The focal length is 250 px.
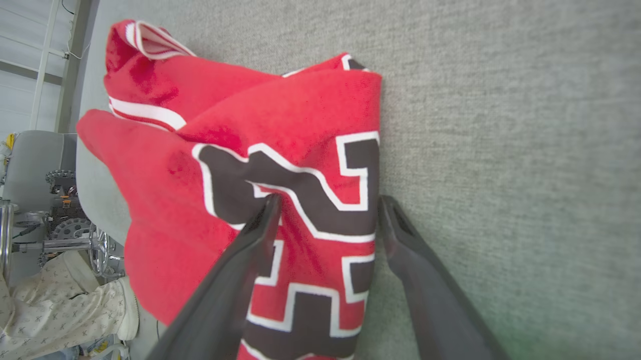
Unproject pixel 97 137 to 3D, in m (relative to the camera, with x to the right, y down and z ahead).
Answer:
(-0.140, -0.026, 0.151)

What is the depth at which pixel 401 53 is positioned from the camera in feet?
0.29

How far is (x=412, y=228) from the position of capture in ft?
0.27

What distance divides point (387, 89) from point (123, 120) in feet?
0.51

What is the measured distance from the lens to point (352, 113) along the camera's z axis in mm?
87

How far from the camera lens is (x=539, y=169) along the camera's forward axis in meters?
0.07

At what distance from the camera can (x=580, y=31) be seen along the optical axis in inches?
2.45

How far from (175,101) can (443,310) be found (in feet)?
0.55

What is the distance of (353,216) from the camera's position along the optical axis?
9.0 centimetres

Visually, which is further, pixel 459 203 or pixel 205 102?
pixel 205 102

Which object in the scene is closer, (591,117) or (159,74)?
(591,117)

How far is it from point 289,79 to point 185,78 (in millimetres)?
79

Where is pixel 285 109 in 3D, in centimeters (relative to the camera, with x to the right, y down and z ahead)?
(-1.3, -2.6, 9.1)

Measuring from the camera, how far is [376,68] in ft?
0.31

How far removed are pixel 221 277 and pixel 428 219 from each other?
6.9cm

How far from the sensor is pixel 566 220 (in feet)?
0.22

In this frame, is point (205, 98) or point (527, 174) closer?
point (527, 174)
